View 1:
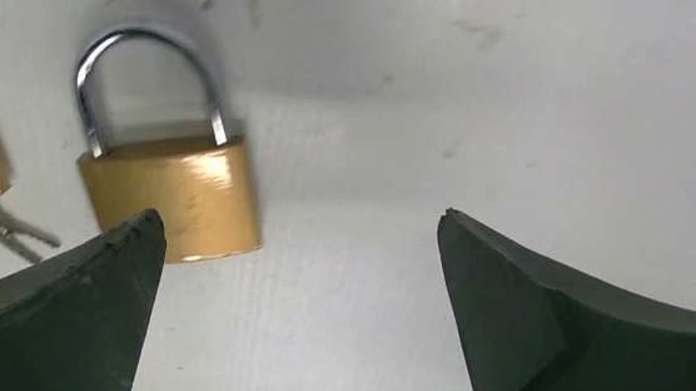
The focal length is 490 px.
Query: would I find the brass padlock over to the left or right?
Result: Left.
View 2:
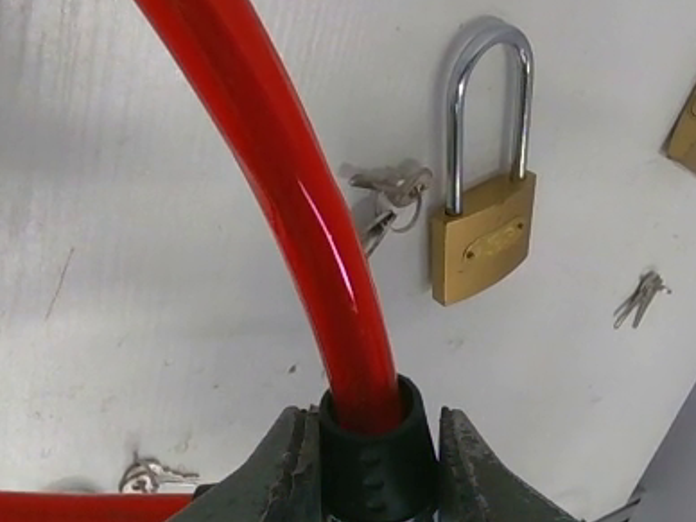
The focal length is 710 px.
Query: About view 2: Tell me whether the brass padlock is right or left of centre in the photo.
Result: Right.
